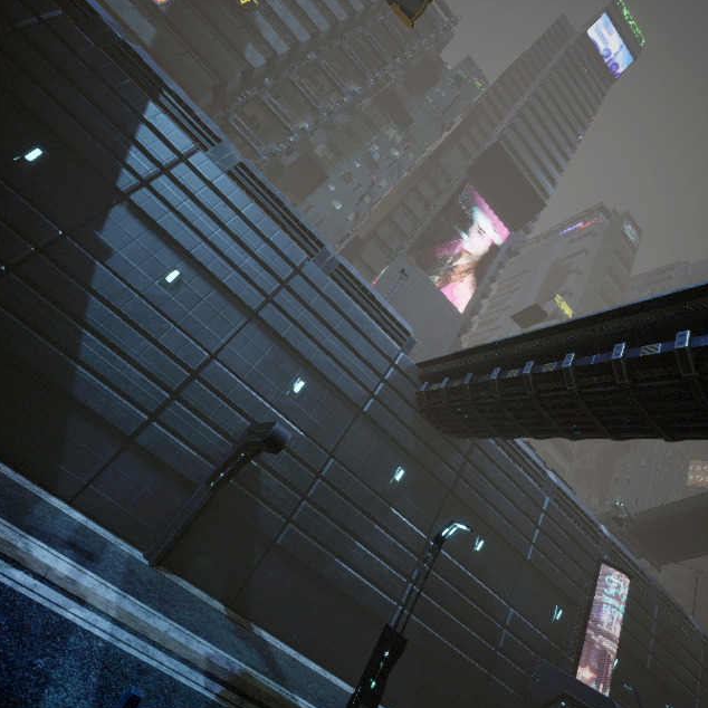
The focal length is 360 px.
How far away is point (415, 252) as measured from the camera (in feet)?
190

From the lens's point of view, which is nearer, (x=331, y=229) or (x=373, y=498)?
(x=373, y=498)

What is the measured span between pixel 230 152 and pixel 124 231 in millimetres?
5832

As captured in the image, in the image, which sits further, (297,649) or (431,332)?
(431,332)

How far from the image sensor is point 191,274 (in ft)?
43.8

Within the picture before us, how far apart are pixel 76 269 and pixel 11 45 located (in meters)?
7.90

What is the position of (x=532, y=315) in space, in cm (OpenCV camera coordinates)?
(1826, -395, 3673)

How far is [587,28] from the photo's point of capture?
5459 centimetres

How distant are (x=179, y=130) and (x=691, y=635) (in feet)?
140

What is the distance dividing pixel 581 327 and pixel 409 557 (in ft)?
37.0

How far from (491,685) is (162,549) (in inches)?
616

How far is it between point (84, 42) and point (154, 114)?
3099 millimetres

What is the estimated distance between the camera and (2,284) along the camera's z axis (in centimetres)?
1053

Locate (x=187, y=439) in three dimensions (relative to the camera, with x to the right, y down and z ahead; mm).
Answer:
(-5631, 2880, 12019)

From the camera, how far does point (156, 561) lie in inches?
409

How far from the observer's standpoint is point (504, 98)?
5263 cm

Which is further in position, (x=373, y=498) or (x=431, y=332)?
(x=431, y=332)

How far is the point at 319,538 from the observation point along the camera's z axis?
13474 mm

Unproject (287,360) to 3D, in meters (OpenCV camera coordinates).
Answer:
(-2.69, 0.25, 14.46)

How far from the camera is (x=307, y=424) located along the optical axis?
14.3 m

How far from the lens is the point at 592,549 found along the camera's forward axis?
20.8 meters

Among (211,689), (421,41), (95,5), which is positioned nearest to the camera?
(211,689)

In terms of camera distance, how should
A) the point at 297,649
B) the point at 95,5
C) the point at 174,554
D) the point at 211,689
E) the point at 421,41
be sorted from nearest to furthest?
the point at 211,689
the point at 174,554
the point at 297,649
the point at 95,5
the point at 421,41
